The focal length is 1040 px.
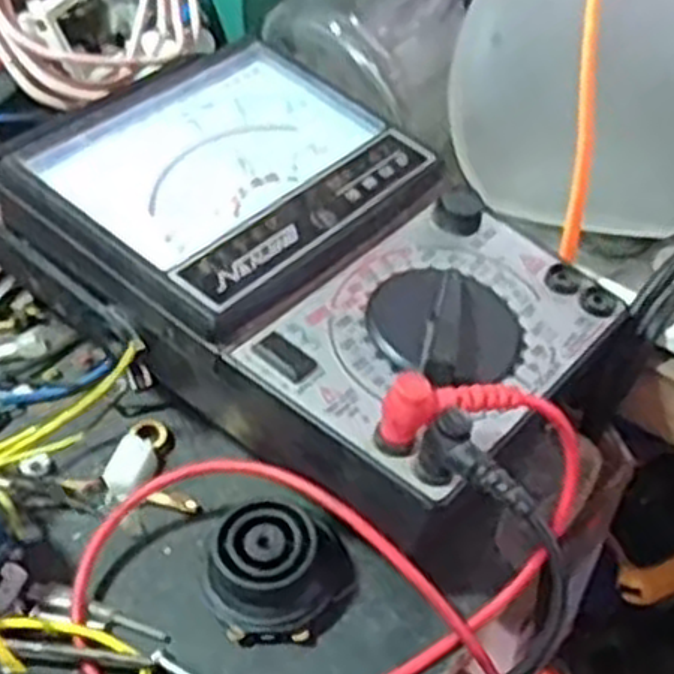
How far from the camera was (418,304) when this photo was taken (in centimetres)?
30.7

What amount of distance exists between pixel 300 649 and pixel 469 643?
4.7 centimetres

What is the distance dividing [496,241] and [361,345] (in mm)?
67

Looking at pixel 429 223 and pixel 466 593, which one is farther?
pixel 429 223

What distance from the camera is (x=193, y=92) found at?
350mm

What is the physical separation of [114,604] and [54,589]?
0.018m

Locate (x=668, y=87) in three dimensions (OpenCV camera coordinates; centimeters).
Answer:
(10.4, -7.8, 33.0)

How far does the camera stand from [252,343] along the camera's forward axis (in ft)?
0.938

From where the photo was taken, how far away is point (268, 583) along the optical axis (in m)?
0.279

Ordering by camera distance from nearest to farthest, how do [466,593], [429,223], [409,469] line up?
[409,469] < [466,593] < [429,223]

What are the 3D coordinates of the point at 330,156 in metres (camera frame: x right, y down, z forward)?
(-0.002, -0.058, 0.342)

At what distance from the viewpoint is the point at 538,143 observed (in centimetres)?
33.3

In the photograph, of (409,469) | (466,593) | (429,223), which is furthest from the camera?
(429,223)

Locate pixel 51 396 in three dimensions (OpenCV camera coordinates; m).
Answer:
(-0.094, 0.020, 0.345)

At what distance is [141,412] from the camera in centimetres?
34.0

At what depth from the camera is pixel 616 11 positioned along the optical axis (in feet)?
1.067

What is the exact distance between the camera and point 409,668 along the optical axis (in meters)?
0.281

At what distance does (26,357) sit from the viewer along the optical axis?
355mm

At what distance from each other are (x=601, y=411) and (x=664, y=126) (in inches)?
3.73

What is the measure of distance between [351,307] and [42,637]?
126 mm

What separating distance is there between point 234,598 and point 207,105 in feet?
0.526

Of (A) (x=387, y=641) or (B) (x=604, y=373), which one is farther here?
(B) (x=604, y=373)

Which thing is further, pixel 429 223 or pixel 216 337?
pixel 429 223
